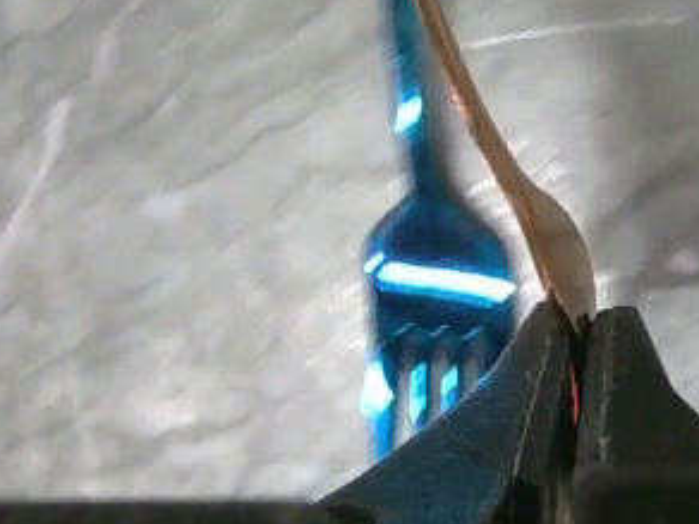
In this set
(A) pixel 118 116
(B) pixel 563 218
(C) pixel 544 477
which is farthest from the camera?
(A) pixel 118 116

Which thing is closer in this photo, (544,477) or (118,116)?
(544,477)

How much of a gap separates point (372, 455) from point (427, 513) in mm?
115

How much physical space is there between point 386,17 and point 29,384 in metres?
0.104

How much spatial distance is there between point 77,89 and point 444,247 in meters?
0.062

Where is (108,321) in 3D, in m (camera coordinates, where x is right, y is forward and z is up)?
(-0.039, 0.198, -0.010)

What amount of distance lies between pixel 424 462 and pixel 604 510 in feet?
0.191

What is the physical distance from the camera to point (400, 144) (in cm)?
15.9

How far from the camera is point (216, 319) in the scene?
0.189 metres

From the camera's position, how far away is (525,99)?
14.8 centimetres

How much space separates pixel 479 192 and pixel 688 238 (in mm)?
32

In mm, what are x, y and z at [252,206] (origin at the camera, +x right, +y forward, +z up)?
(-14, 175, 9)

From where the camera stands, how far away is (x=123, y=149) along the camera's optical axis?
0.179 meters

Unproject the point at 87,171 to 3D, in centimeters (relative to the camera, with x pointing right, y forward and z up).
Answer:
(-4.0, 18.3, 1.5)

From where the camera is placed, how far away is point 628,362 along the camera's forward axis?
4.41 inches

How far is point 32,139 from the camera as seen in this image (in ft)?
0.604

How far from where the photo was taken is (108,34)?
169mm

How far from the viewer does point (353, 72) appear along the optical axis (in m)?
0.156

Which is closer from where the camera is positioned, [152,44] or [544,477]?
[544,477]

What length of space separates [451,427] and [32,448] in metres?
0.140

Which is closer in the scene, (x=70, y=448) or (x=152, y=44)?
(x=152, y=44)

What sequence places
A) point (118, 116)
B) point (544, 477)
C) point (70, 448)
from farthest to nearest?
point (70, 448), point (118, 116), point (544, 477)

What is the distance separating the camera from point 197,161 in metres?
0.174
